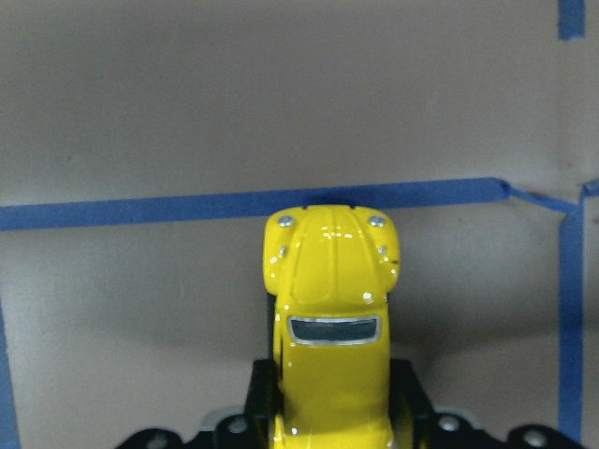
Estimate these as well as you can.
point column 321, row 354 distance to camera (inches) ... 5.5
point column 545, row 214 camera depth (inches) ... 6.9
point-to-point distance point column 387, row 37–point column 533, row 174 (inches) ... 3.1
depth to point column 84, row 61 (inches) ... 6.7
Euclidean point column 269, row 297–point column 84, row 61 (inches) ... 4.7
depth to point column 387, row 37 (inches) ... 6.6
